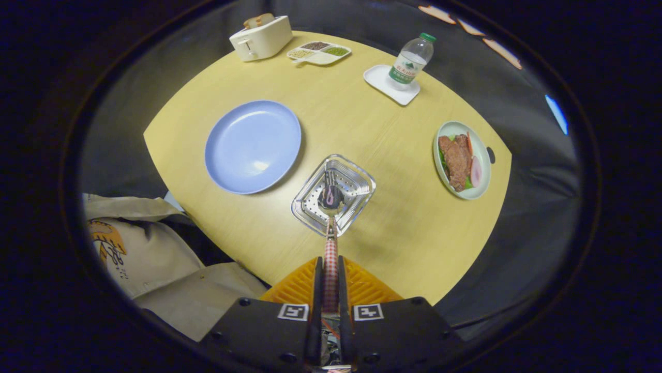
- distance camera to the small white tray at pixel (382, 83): 32 centimeters
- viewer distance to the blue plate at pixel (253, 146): 30 centimeters
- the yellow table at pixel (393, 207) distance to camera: 31 centimeters
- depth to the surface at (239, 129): 29 centimeters
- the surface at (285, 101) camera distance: 31 centimeters
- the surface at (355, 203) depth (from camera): 30 centimeters
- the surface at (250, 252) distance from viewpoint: 30 centimeters
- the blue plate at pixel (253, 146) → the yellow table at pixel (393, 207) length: 31 centimeters
